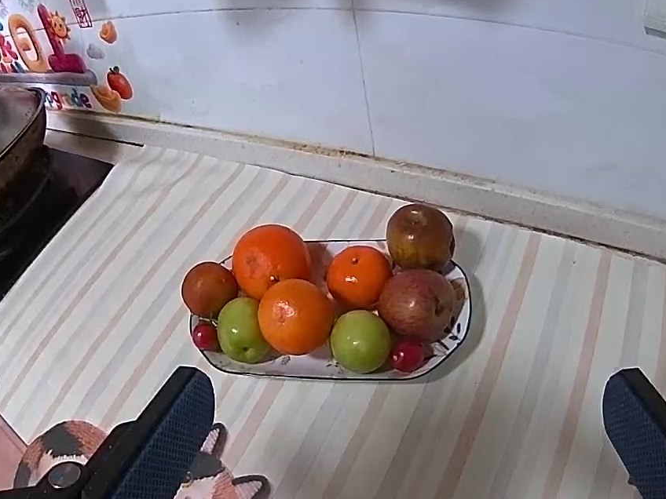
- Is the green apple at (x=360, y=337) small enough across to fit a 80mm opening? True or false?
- true
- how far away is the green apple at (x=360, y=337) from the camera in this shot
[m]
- approximately 0.386m
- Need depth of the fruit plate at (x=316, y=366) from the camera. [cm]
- approximately 42.5cm
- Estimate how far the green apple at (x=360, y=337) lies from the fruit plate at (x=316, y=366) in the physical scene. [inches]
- approximately 2.7in
